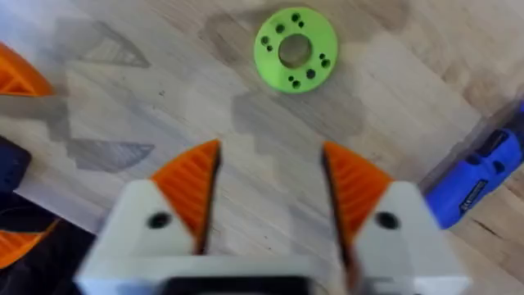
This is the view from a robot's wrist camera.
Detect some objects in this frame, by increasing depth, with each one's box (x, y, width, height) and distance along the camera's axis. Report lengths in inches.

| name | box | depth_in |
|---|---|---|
| green plastic disc | [254, 7, 84, 86] | 12.7 |
| blue power tool | [427, 102, 97, 127] | 13.6 |

